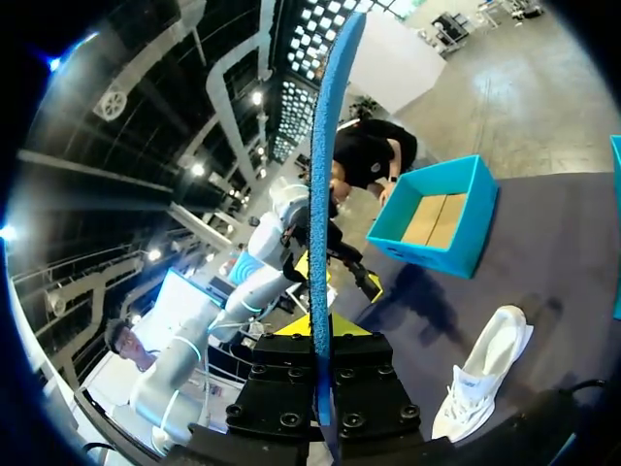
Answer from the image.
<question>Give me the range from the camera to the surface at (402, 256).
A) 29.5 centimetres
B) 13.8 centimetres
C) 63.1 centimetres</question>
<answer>C</answer>
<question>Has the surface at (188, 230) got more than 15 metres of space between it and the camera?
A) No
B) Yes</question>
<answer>A</answer>
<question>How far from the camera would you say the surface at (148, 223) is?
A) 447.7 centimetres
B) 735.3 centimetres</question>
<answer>A</answer>
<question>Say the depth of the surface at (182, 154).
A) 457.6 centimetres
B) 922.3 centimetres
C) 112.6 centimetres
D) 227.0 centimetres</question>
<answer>A</answer>
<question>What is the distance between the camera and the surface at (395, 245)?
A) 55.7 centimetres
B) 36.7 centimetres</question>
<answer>A</answer>
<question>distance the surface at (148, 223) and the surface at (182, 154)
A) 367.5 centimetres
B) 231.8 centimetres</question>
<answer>B</answer>
